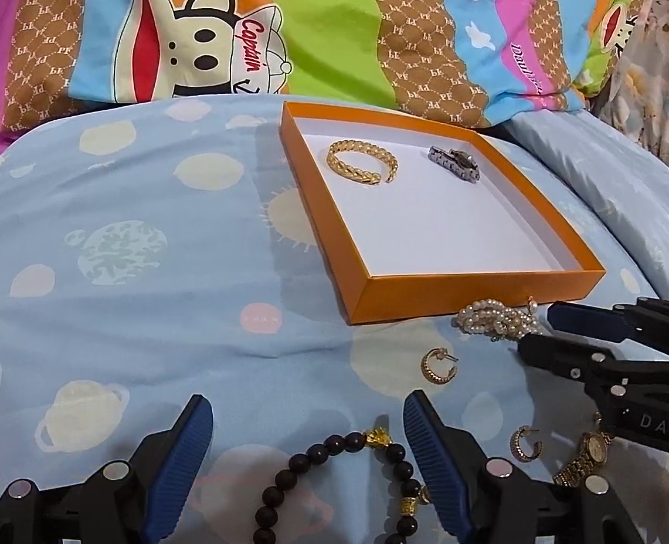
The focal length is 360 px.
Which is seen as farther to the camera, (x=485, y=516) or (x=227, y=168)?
(x=227, y=168)

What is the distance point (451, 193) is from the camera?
0.289 meters

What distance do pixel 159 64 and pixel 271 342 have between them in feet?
1.201

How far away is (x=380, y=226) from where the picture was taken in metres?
0.230

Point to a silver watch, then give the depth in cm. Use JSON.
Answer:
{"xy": [455, 162], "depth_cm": 31.8}

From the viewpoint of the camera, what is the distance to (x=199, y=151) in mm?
249

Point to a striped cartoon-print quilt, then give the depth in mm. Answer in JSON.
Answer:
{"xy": [212, 39], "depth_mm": 333}

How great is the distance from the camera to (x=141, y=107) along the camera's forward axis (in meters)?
0.291

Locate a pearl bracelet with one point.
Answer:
(496, 321)

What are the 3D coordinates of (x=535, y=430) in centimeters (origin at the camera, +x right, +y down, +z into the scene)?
(10.4, 7.7, 15.0)

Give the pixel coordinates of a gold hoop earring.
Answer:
[436,366]

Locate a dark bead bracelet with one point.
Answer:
[335,509]

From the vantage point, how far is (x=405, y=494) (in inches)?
4.68

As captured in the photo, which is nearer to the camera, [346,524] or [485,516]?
[485,516]

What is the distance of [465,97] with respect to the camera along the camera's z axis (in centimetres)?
44.0

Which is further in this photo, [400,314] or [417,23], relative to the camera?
[417,23]

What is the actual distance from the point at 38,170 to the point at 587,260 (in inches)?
16.81

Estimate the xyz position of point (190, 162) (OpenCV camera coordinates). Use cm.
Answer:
(-10.1, -8.0, 23.7)

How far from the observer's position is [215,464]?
0.113m

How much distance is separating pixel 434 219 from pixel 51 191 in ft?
0.895

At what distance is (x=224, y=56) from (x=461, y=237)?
1.050 ft

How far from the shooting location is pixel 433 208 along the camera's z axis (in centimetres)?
26.4

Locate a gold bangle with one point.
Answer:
(362,161)
